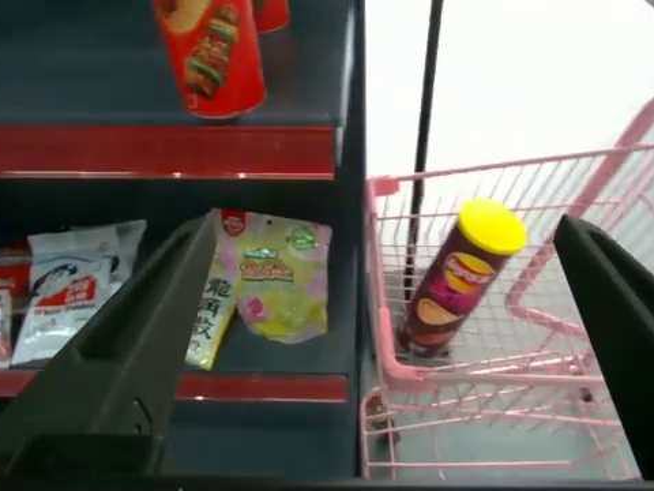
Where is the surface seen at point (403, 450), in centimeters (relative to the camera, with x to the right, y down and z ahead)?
(18.4, 49.3, 106.5)

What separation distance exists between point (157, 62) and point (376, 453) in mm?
912

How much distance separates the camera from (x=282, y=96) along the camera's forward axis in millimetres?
364

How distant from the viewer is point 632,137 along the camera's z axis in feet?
2.013

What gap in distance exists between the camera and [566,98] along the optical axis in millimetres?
2138

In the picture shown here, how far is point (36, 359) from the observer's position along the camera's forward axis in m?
0.683

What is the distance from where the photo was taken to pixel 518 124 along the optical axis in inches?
79.80

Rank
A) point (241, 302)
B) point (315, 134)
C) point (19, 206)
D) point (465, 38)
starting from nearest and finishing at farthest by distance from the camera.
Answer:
point (315, 134) → point (241, 302) → point (19, 206) → point (465, 38)

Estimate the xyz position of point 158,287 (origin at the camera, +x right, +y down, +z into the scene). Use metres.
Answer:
(-0.035, 0.009, 0.095)

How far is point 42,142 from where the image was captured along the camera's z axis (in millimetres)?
360

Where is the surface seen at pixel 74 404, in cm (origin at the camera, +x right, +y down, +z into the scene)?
(-3.8, 2.4, 6.9)

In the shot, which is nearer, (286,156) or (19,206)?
(286,156)

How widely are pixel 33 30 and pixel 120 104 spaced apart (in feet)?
0.791

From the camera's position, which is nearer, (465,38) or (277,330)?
(277,330)

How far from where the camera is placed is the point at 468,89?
2204mm

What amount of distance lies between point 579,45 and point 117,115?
277.6 centimetres

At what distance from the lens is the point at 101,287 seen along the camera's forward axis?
2.377 ft

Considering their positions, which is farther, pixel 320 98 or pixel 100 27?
pixel 100 27

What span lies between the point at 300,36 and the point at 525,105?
6.529ft

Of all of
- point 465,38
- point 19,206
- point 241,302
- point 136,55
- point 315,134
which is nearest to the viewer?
point 315,134

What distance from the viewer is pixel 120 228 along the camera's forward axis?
31.69 inches

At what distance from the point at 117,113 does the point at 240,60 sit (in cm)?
11.0

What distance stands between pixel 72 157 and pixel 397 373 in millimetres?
331
